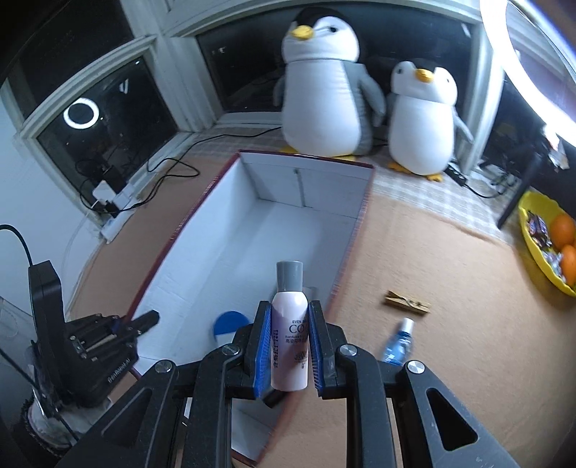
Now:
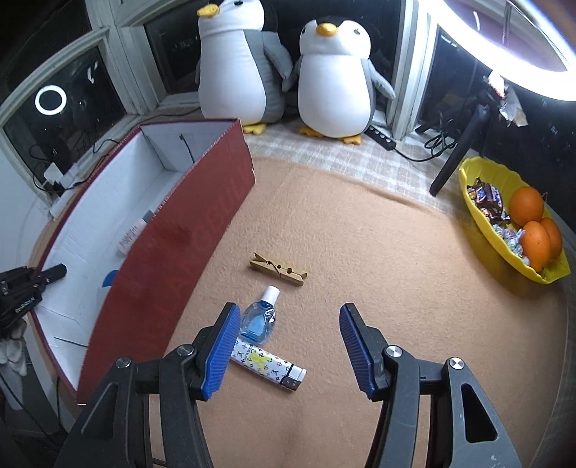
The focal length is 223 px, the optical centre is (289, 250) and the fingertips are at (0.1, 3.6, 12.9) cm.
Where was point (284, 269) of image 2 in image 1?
[414, 303]
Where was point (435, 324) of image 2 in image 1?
[507, 334]
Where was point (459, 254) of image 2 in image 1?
[520, 279]
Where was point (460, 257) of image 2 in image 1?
[521, 281]
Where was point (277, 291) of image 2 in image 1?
[411, 321]
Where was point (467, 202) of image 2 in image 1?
[524, 234]
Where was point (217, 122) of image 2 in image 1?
[349, 164]
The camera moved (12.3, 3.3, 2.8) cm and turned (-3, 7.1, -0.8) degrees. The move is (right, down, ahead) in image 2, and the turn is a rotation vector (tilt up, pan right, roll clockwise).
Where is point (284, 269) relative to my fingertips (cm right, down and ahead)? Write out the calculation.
Same point in image 1: (414, 303)
Lens distortion: too large to triangulate
Estimated depth: about 21.9 cm
Right of the camera = (x - centre x) * depth / focal length = (284 - 289) * 21.9 / 223 = -0.5 cm
Down from the camera = (y - centre y) * depth / focal length = (269 - 250) * 21.9 / 223 = 1.9 cm
From the fingertips = (right, down, depth) - fingertips = (-0.5, 1.9, 21.9) - (0.1, 3.6, 12.9) = (-0.6, -1.7, 9.0) cm
Between the fingers? no
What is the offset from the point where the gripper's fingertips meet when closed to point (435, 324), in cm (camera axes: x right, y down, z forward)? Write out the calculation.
Same point in image 1: (507, 334)
Lens distortion: too large to triangulate
Estimated depth: about 18.9 cm
Right of the camera: about 15.4 cm
Down from the camera: about 7.8 cm
From the fingertips = (right, down, depth) - fingertips = (15.4, 7.8, 18.9) - (0.1, 3.6, 12.9) = (15.3, 4.2, 6.0) cm
Between the fingers? no
